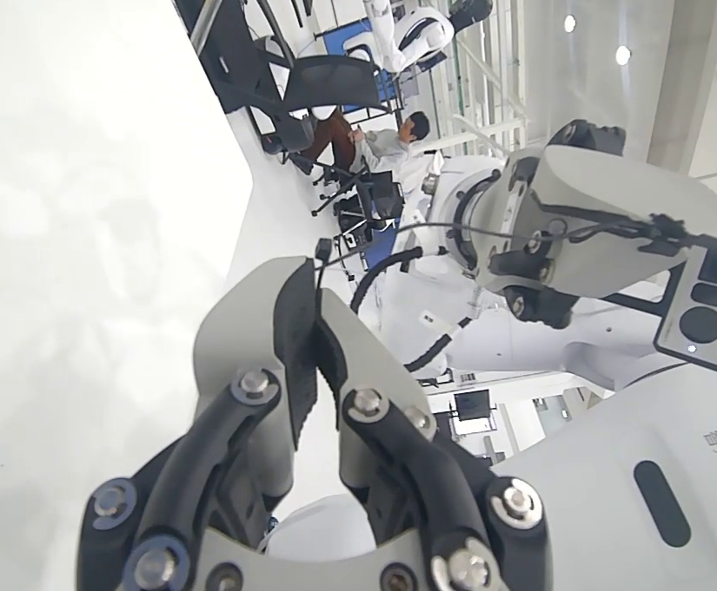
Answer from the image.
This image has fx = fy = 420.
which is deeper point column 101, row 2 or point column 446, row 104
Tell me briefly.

Probably point column 446, row 104.

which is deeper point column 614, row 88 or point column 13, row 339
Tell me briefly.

Probably point column 614, row 88.

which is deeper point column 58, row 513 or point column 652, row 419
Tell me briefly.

Probably point column 652, row 419.

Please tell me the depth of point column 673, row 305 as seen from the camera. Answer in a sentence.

That's 22.1 centimetres.

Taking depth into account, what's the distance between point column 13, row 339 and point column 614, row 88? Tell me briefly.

686.3 centimetres

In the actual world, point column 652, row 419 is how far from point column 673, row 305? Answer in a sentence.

They're about 23.2 centimetres apart.

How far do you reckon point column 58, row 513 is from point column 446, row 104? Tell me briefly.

699.3 centimetres or so.

